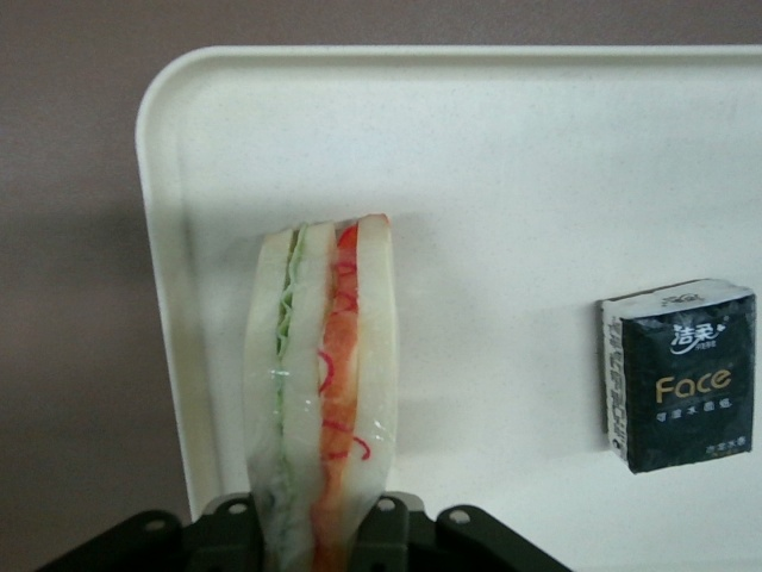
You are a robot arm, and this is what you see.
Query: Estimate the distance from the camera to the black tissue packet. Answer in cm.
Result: 17.9 centimeters.
